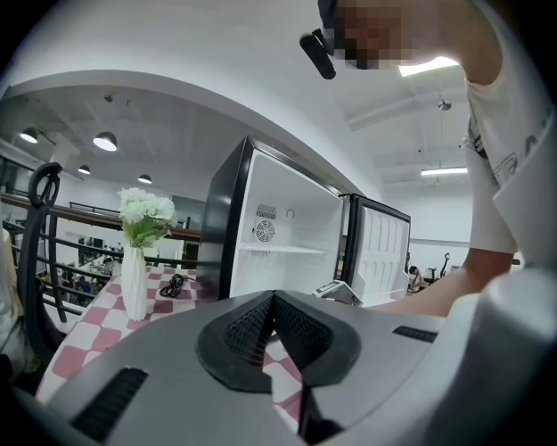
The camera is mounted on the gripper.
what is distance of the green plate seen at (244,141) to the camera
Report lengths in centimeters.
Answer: Not in frame
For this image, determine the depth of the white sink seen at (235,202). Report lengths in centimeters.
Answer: White sink not visible
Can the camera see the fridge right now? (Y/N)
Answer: Y
